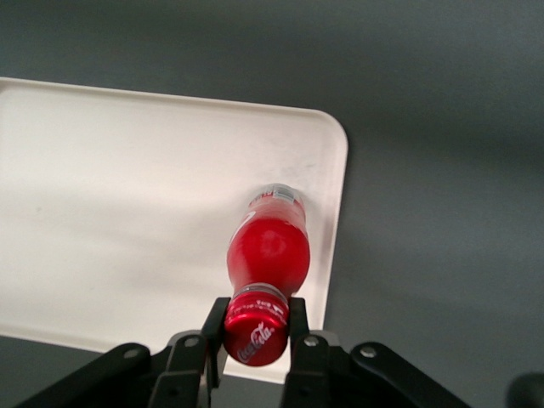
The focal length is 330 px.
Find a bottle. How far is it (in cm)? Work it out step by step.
Position in the image: (269, 248)
Edges: (227, 264), (301, 285)
Size in the image = √((301 - 227)² + (285 - 264)²) = 77 px
True size ≈ 4.1 cm
Depth = focal length × true size / size in the image = 330 × 4.1 / 77 = 17.6 cm
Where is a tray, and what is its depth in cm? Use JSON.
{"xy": [127, 187], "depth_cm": 32.1}
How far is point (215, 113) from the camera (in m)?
0.310
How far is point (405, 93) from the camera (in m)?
0.298
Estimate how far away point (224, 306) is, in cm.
13.9
